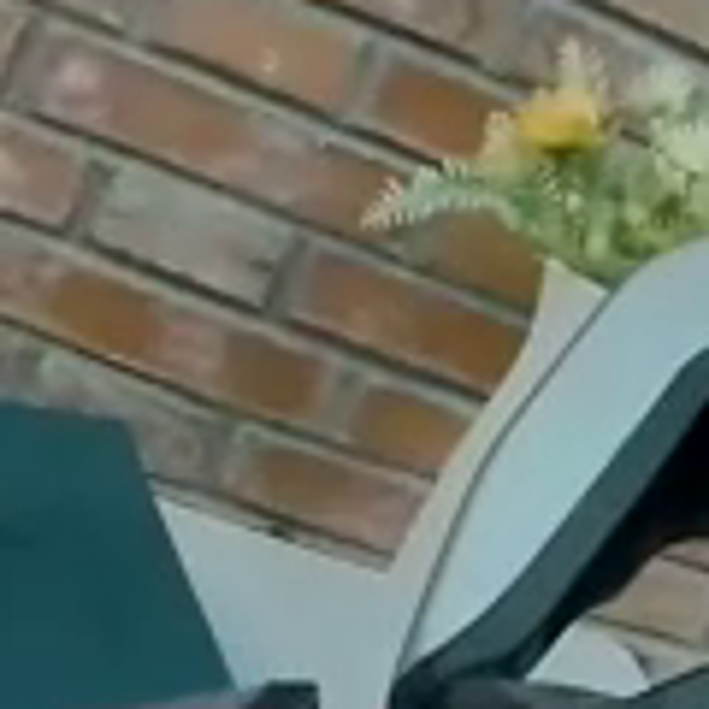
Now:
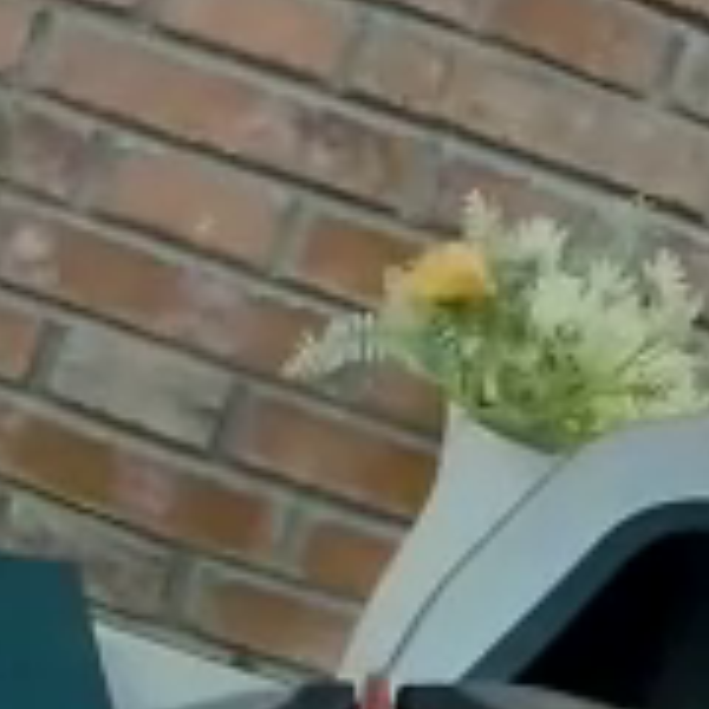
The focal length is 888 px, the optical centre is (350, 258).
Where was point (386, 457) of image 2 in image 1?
[452, 321]
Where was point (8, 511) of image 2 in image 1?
[41, 367]
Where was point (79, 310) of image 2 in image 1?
[128, 150]
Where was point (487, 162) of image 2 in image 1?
[576, 15]
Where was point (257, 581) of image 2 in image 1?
[305, 448]
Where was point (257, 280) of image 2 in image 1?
[325, 126]
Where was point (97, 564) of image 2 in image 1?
[139, 425]
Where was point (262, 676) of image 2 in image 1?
[304, 546]
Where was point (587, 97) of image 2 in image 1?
out of view
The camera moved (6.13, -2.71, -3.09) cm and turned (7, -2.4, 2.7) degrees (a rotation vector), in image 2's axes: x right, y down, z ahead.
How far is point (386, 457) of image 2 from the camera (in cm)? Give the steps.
In image 1: (452, 321)
Lens distortion: small
With the camera's turn undone = (452, 321) rotated by (-7, 2.4, -2.7) degrees = (497, 426)
Parallax in x = 497 − 386 = 111 px
Pixels from centre = 497 − 350 = 147 px
Depth = (focal length × move right − pixels from centre × move ahead) ÷ parallax = (888 × 6.13 − 147 × (-3.09)) ÷ 111 = (5443.44 − (-454.23)) ÷ 111 = 5897.67 ÷ 111 = 53.1 cm
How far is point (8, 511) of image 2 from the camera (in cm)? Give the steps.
In image 1: (41, 367)
Lens distortion: too large to triangulate
Depth by eye ≈ 54.0 cm
